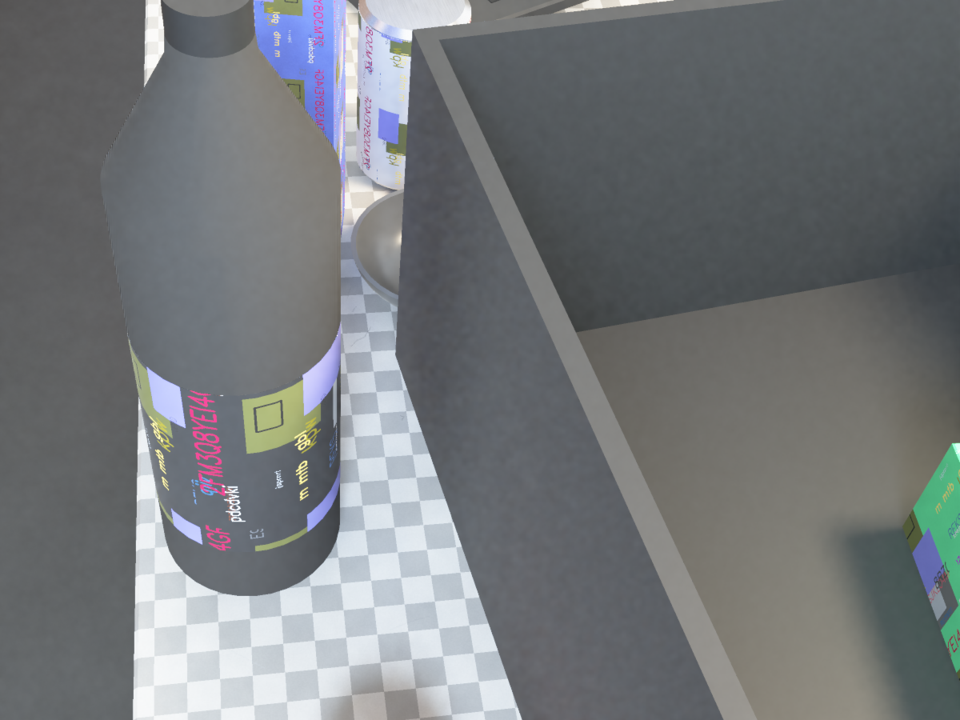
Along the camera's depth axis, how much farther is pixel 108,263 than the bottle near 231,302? approximately 135.9 centimeters
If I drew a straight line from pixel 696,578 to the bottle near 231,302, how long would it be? approximately 30.0 centimeters
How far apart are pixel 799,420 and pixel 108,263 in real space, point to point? approximately 132.2 centimeters
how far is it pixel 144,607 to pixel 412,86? approximately 27.7 centimeters
